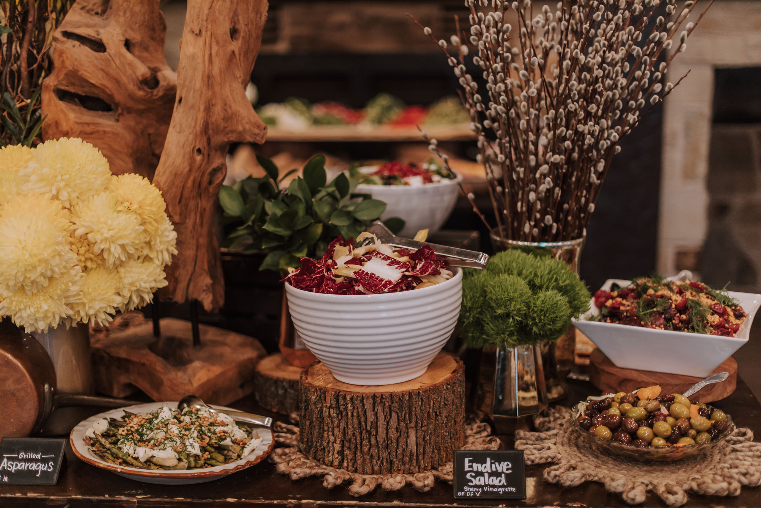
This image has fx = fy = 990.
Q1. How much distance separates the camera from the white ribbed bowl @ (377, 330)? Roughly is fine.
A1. 149 centimetres

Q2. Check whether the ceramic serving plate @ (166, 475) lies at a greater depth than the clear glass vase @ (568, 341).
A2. No

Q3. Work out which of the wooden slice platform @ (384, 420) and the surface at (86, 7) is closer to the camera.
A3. The wooden slice platform @ (384, 420)

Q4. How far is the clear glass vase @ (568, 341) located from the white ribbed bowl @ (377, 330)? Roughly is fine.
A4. 49 centimetres

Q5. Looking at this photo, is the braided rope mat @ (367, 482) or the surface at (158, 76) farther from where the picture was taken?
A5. The surface at (158, 76)

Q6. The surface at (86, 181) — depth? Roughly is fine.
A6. 159 centimetres

